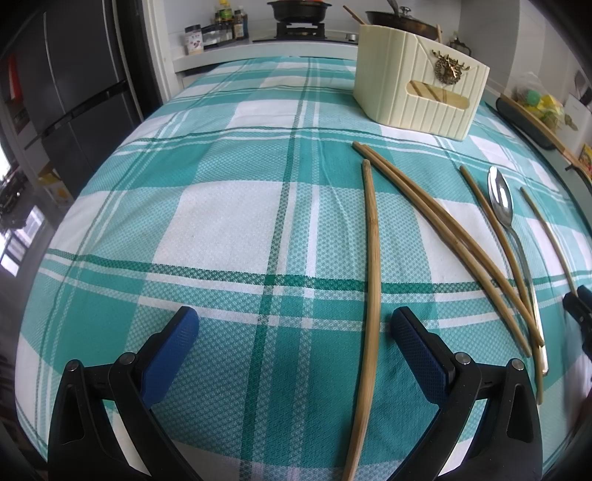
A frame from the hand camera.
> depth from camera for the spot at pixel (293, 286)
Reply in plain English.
The camera sees the spot at pixel (293, 286) at a depth of 12.1 cm.
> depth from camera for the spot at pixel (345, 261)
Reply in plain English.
The camera sees the spot at pixel (345, 261) at a depth of 12.9 cm.
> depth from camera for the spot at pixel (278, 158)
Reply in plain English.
The camera sees the spot at pixel (278, 158) at a depth of 18.9 cm.
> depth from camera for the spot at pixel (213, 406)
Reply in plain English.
The camera sees the spot at pixel (213, 406) at a depth of 8.3 cm.
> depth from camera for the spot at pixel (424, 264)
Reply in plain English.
The camera sees the spot at pixel (424, 264) at a depth of 12.7 cm.
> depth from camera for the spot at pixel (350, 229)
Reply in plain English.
The camera sees the spot at pixel (350, 229) at a depth of 14.3 cm.
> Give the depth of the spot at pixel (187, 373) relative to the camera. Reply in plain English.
The distance between the lens and the spot at pixel (187, 373) is 9.2 cm.
